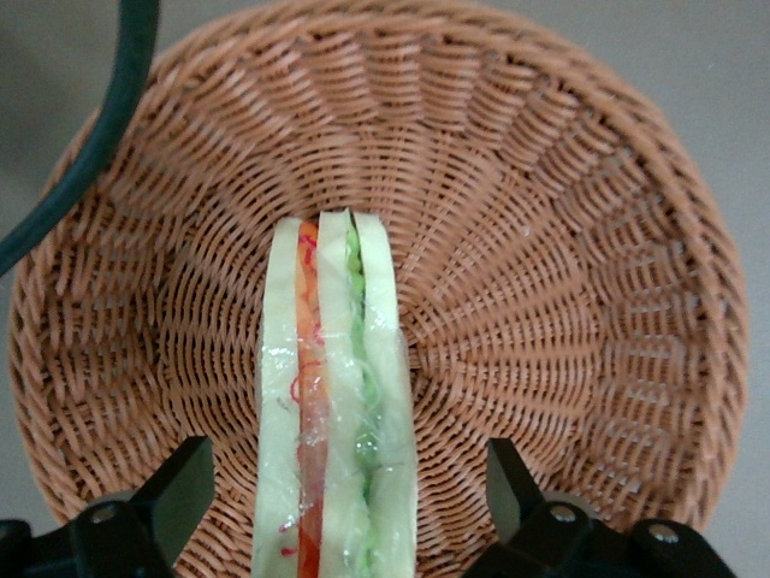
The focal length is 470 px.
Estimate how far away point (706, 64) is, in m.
0.218
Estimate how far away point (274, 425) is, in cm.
14.7
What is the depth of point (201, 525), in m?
0.228
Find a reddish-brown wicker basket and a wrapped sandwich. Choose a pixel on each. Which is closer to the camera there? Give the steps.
Reddish-brown wicker basket: pixel (578, 289), depth: about 21.9 cm
Wrapped sandwich: pixel (333, 410), depth: about 14.8 cm
Depths: 14.8 < 21.9
Closer to the camera: wrapped sandwich
